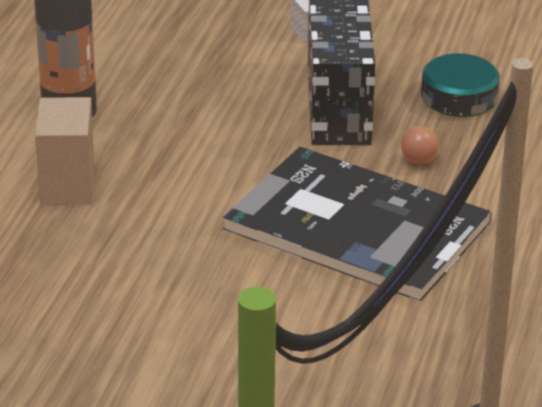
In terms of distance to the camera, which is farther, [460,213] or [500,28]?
[500,28]

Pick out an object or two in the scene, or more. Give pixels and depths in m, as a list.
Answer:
- ball (419,145): 2.013 m
- box (64,151): 1.935 m

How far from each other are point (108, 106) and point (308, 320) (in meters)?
0.430

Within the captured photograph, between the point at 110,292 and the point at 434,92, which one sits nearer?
the point at 110,292

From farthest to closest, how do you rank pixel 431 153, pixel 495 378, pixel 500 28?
pixel 500 28
pixel 431 153
pixel 495 378

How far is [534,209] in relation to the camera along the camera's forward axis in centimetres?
197.4

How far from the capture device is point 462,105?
2.103 meters

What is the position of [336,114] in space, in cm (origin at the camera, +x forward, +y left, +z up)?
(204.4, -6.9, 9.4)

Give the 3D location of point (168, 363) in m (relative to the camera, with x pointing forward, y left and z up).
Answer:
(1.768, 0.094, -0.145)

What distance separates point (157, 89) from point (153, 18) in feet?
0.524

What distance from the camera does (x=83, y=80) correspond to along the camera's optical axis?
207.1 cm

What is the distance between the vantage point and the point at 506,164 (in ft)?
4.937

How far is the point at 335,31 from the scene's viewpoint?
2.061m

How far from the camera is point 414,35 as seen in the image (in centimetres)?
226.1

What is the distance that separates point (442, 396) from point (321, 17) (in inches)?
20.51

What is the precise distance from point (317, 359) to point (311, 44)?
2.060 ft

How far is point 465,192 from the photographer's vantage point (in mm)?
1496

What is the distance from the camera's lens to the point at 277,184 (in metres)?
1.980
